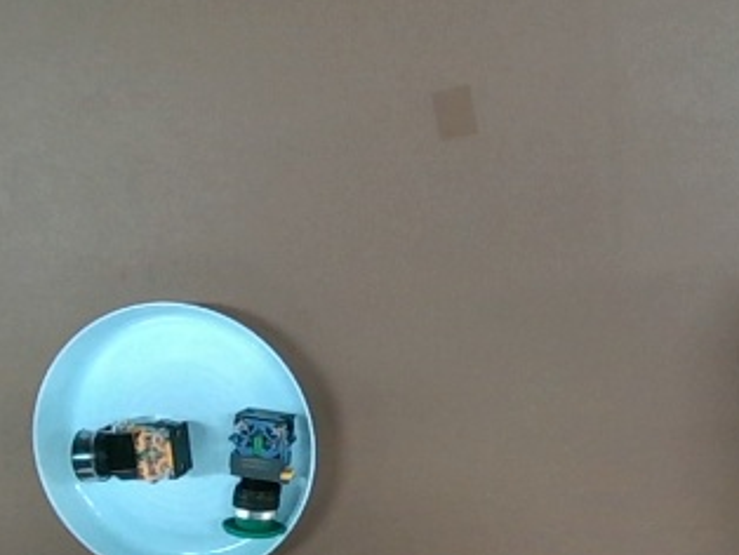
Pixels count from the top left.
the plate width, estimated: 18.7 cm
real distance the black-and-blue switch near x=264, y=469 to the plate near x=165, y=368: 9.6 cm
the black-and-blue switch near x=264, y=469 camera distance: 56.6 cm
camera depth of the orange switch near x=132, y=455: 56.6 cm
